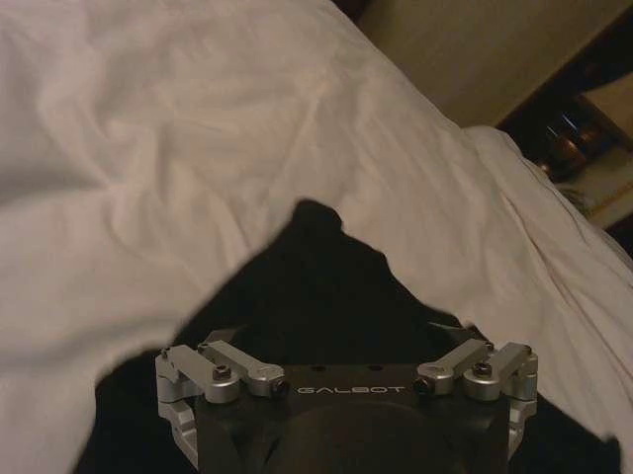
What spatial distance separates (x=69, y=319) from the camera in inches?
7.49

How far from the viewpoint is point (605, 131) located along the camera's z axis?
2106 millimetres

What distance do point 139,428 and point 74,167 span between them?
0.165 meters

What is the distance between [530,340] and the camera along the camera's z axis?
56.5 centimetres

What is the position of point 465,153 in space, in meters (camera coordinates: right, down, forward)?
(0.401, -0.245, 1.064)

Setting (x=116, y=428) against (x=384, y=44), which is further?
(x=384, y=44)

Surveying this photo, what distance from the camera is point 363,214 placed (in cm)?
47.1

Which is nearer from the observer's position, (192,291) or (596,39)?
(192,291)

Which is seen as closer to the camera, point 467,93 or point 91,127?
point 91,127

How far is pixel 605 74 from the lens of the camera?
2720mm

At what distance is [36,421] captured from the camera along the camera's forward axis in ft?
0.528

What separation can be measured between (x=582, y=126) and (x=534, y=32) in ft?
3.977

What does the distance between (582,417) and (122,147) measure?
634mm

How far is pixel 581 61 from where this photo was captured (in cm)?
291.2

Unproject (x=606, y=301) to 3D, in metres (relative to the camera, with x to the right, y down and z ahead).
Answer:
(0.587, 0.119, 0.789)

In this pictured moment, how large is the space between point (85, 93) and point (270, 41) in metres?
0.421

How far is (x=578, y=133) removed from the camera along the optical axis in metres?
2.178

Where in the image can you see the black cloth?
[327,277]
